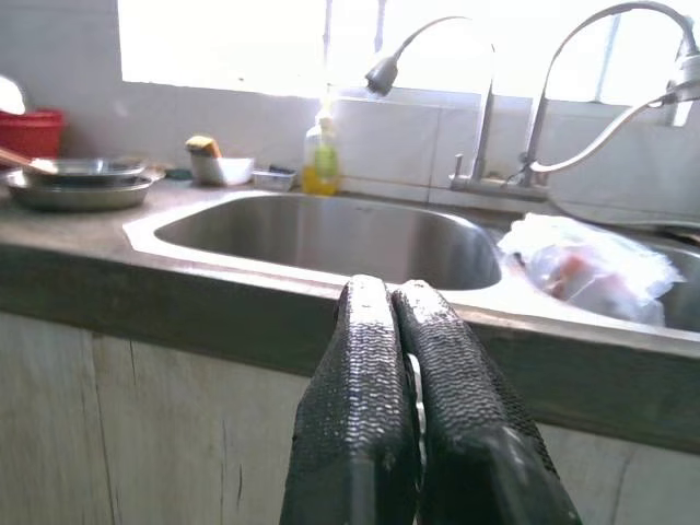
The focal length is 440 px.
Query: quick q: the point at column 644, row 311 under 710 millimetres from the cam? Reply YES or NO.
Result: YES
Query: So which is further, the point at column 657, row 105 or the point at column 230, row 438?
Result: The point at column 657, row 105
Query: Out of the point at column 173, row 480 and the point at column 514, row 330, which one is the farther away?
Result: The point at column 173, row 480
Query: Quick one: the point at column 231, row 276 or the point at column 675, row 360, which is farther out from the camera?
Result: The point at column 231, row 276
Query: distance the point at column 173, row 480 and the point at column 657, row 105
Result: 802 millimetres
